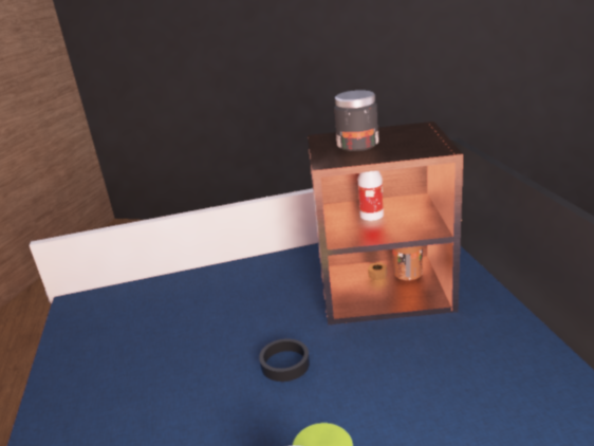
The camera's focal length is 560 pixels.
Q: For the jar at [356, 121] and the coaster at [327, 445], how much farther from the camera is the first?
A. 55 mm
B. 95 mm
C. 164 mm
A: C
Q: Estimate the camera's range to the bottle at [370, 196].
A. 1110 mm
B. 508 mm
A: A
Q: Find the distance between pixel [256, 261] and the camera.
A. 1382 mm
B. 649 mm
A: A
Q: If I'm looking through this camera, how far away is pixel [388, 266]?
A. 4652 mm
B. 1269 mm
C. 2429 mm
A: B
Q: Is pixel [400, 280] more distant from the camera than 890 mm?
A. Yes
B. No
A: A
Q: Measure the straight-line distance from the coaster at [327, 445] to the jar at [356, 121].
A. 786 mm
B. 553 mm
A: B
